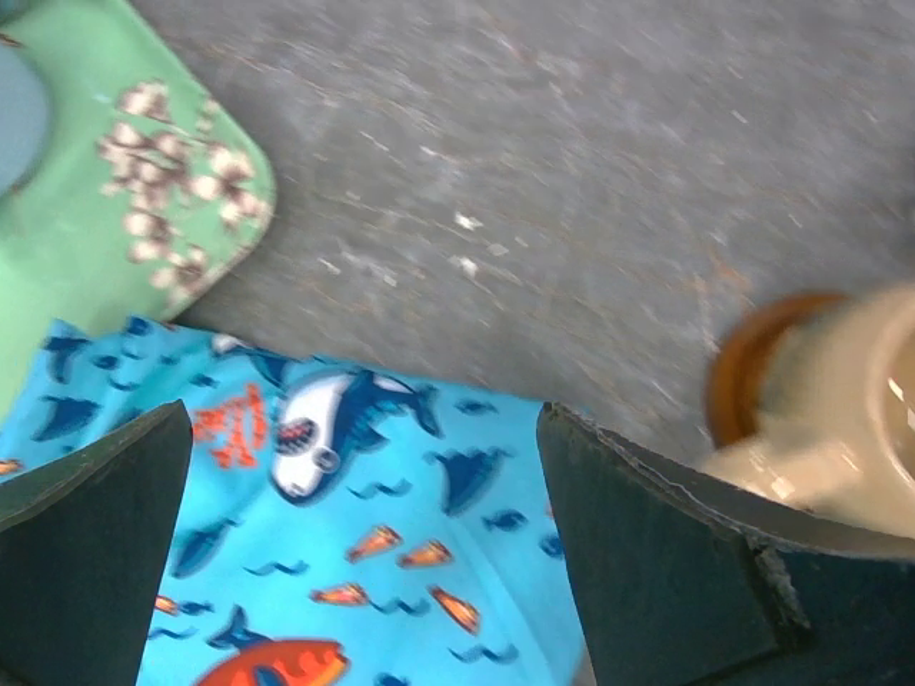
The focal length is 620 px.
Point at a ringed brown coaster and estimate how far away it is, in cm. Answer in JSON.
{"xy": [739, 365], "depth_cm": 29.1}
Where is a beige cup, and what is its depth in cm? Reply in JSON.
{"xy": [862, 450], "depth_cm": 20.6}
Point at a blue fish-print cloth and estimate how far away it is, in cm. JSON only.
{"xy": [365, 549], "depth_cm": 26.7}
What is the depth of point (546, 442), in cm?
14.4
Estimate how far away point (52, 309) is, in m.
0.344
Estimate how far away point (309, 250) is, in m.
0.338
